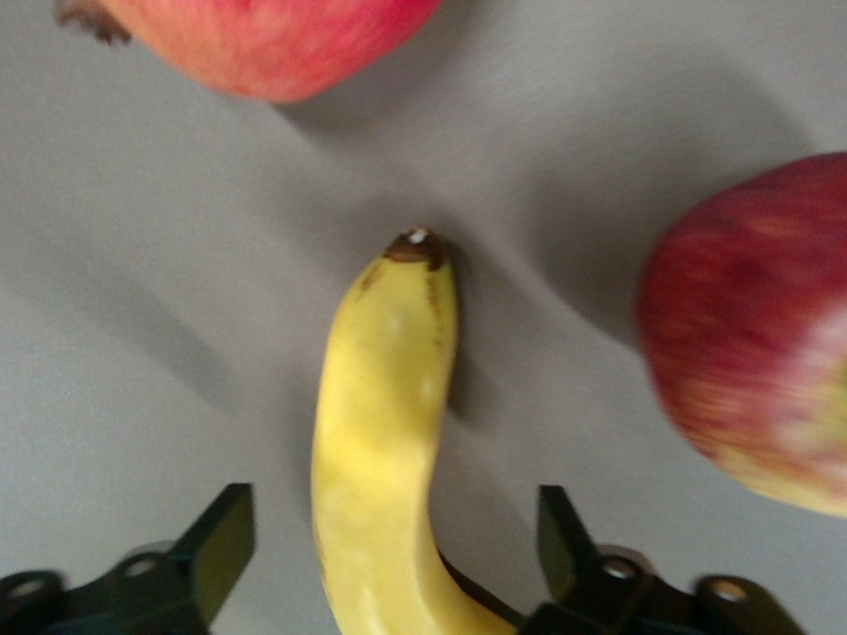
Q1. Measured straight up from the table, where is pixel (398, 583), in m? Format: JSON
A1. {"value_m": 0.034}

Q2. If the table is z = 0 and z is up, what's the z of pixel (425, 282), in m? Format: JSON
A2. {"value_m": 0.027}

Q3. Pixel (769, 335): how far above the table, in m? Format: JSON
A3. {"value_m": 0.063}

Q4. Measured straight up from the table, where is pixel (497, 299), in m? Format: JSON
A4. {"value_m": 0.000}

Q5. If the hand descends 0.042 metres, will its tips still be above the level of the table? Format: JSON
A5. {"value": false}

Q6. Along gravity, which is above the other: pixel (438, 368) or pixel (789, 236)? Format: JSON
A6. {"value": "pixel (789, 236)"}

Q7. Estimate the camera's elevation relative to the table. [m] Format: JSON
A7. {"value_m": 0.153}

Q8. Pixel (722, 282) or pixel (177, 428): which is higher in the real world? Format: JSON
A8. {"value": "pixel (722, 282)"}

